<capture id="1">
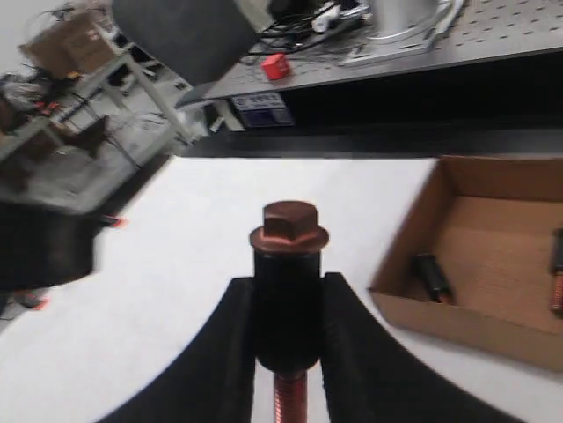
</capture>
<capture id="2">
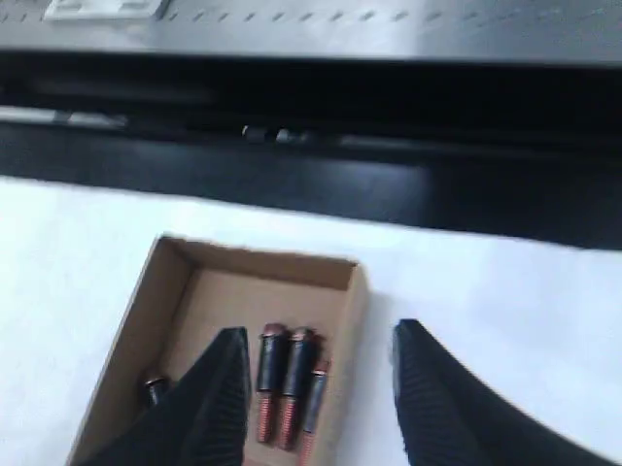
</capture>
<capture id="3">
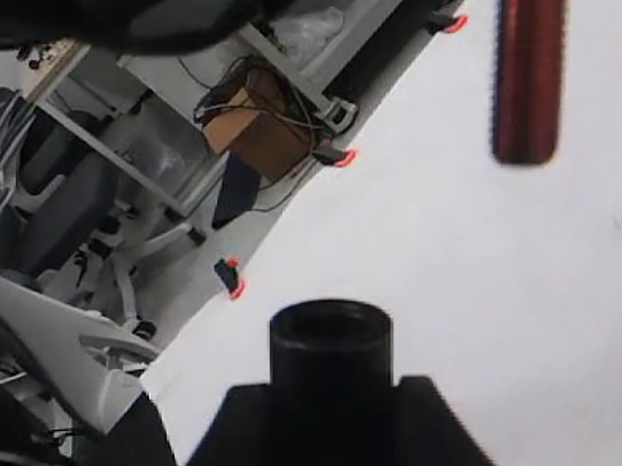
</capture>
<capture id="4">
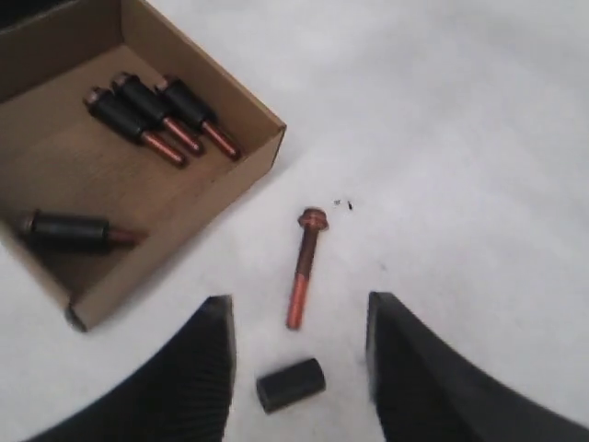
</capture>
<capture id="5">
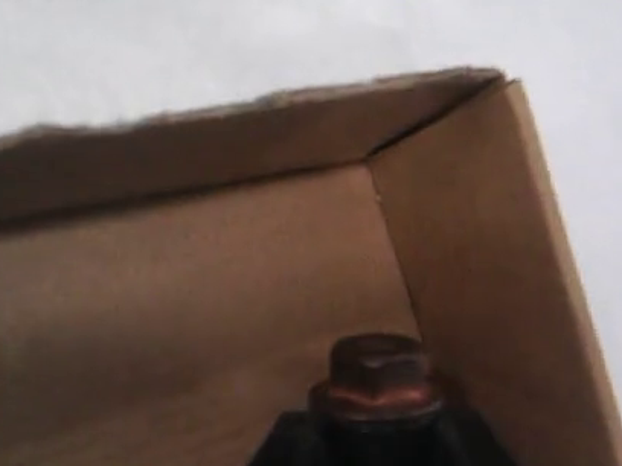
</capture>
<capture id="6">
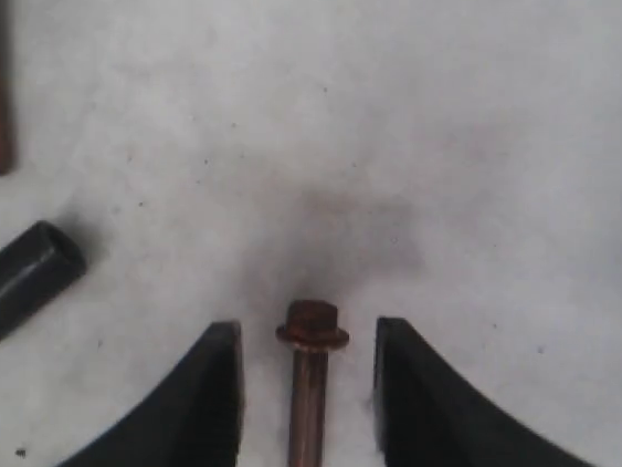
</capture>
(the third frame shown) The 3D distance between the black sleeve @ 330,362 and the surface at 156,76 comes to 335 centimeters.
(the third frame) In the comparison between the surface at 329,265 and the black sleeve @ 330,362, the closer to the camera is the black sleeve @ 330,362.
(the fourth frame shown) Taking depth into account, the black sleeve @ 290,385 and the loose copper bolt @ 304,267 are 7 centimeters apart.
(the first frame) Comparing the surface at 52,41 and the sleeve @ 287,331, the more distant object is the surface at 52,41.
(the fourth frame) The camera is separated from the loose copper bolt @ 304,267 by 27 centimeters.
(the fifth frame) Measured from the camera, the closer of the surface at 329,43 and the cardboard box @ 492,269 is the cardboard box @ 492,269.
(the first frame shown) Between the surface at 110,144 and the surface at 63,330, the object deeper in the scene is the surface at 110,144.
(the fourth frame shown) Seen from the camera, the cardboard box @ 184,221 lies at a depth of 24 centimeters.
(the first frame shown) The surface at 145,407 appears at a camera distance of 7 centimeters.
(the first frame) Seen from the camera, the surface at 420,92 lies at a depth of 55 centimeters.
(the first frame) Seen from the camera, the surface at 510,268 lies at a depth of 33 centimeters.
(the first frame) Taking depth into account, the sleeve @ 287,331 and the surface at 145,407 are 5 centimeters apart.
